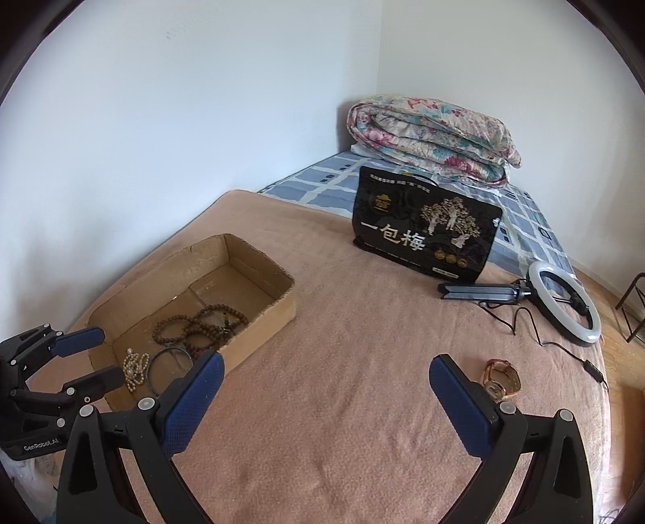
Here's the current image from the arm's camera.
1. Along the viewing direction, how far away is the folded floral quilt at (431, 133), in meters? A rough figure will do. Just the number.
0.80
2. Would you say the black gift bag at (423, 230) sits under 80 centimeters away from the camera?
yes
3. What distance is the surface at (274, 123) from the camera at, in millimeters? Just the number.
611
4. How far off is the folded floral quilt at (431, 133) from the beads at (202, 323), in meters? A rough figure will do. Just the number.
1.01
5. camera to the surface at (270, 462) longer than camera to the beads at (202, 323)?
no
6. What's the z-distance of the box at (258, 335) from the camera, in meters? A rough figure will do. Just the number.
0.27
